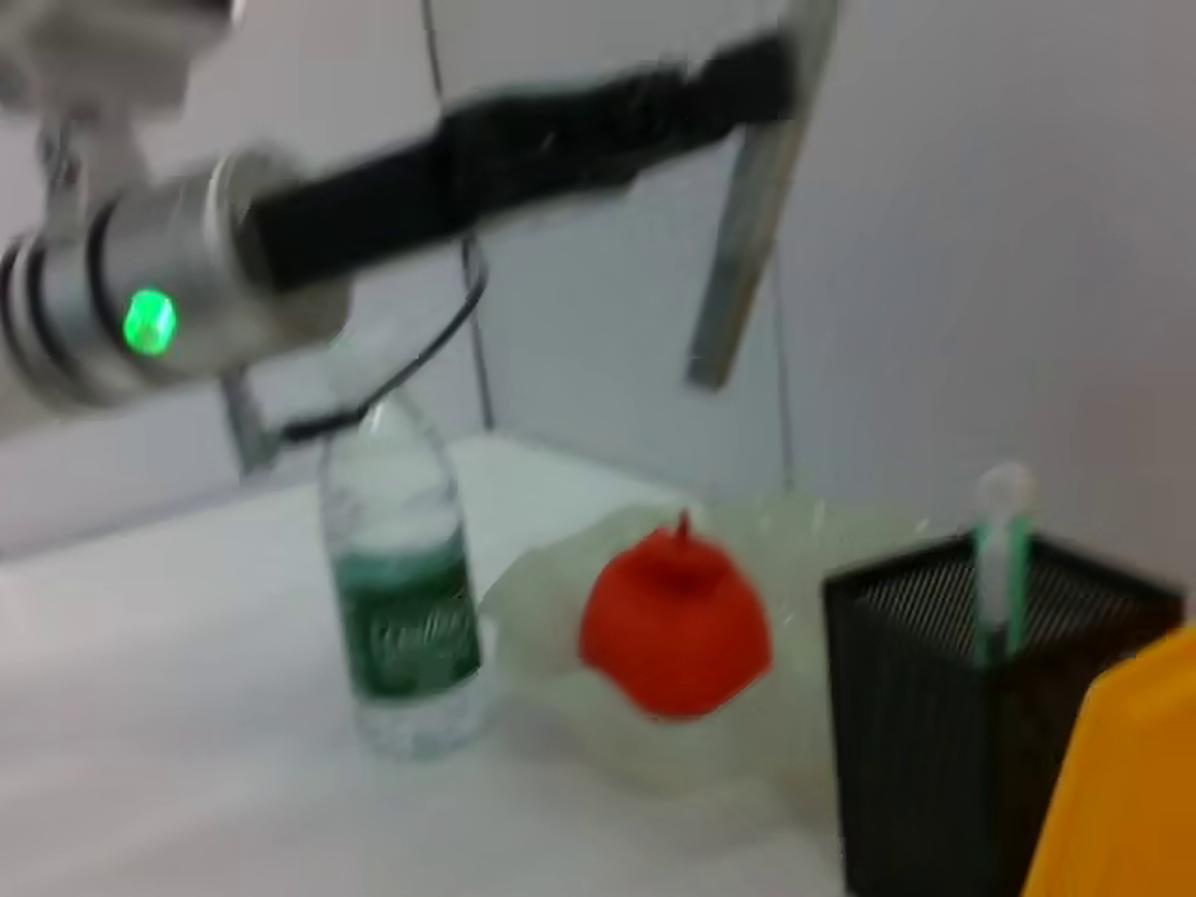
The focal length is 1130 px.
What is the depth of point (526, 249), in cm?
90.4
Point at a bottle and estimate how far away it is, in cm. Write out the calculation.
Location: (387, 486)
Edges: (373, 408), (433, 758)
Apparent size = √((433 - 373)² + (758 - 408)²) = 355 px
True size ≈ 15.4 cm
Distance = focal length · true size / apparent size = 1130 · 15.4 / 355 = 49.0 cm
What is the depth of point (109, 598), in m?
0.74
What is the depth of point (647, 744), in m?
0.42
